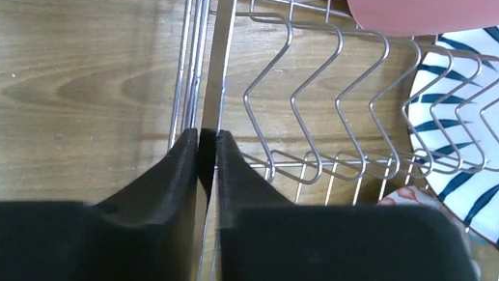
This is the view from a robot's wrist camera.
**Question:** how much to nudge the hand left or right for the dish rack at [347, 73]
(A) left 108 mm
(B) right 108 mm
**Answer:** (B) right 108 mm

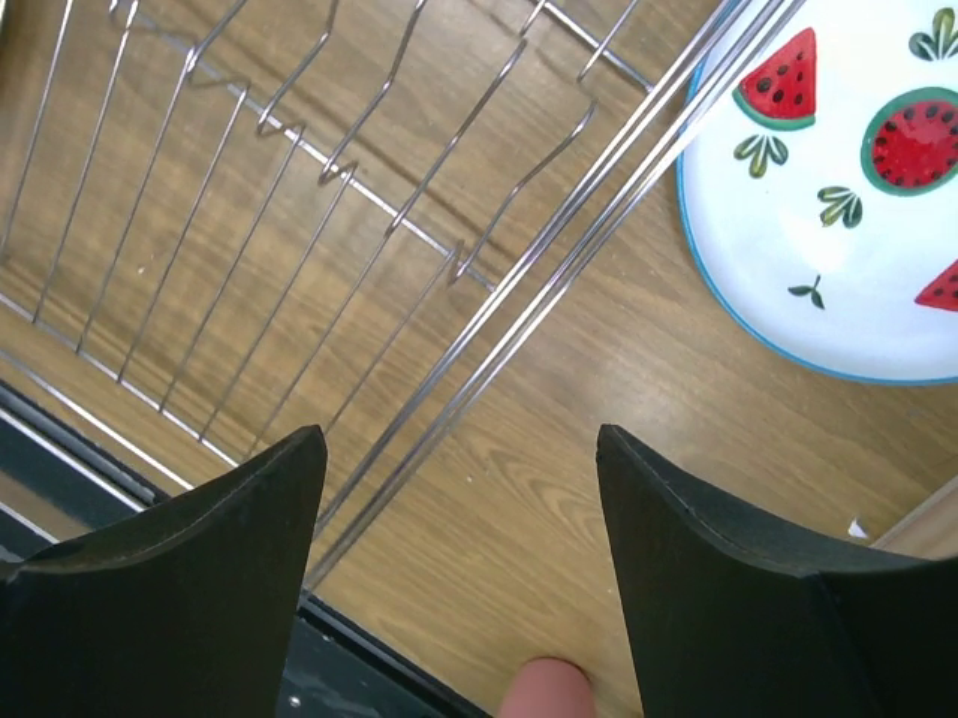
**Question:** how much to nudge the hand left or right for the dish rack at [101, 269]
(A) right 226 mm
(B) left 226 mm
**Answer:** (B) left 226 mm

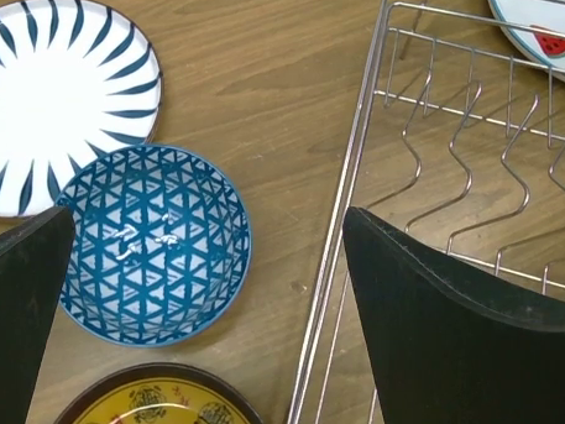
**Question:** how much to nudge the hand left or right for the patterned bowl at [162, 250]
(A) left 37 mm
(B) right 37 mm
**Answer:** (A) left 37 mm

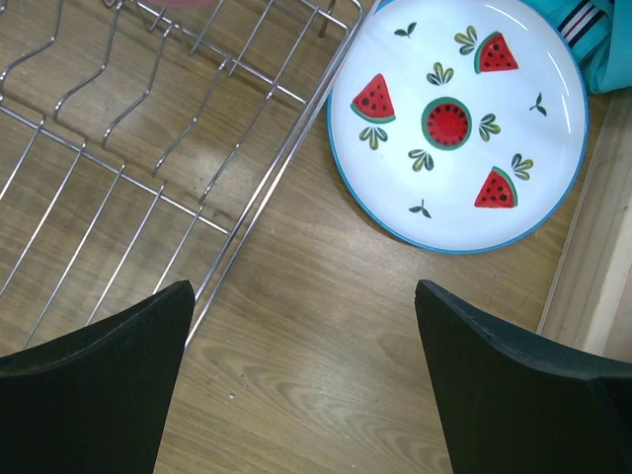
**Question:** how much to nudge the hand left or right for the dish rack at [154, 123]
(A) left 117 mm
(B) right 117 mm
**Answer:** (A) left 117 mm

